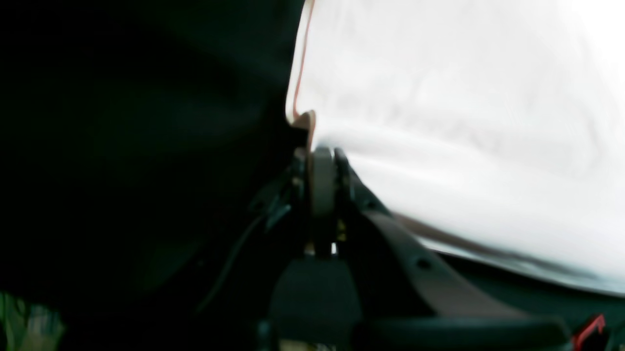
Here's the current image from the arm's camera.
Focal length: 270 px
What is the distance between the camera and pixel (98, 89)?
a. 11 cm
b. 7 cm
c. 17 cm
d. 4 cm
c
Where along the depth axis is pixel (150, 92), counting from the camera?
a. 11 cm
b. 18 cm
b
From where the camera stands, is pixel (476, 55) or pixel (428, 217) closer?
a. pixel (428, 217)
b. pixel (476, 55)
a
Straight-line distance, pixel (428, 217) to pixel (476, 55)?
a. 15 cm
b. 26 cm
a
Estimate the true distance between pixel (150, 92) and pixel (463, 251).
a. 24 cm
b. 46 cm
a
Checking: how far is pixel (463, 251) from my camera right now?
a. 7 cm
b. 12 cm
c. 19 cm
c
